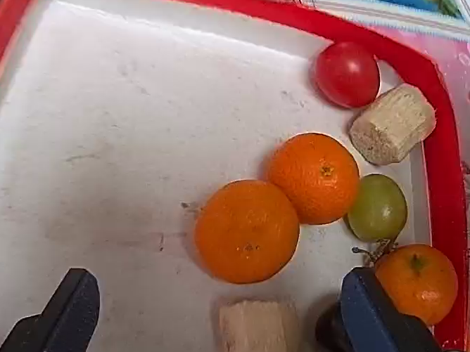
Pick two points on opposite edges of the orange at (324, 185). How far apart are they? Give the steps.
True size ≈ 3.5 cm
Edge pixels: (287, 140), (346, 212)
Apparent size = √((346 − 287)² + (212 − 140)²) = 93 px
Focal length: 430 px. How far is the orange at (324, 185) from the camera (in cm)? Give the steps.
Distance = focal length × true size / apparent size = 430 × 3.5 / 93 = 16.2 cm
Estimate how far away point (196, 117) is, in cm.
18.2
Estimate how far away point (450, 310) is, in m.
0.153
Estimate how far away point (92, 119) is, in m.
0.171
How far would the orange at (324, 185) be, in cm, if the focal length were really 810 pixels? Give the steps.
Distance = focal length × true size / apparent size = 810 × 3.5 / 93 = 30.5 cm
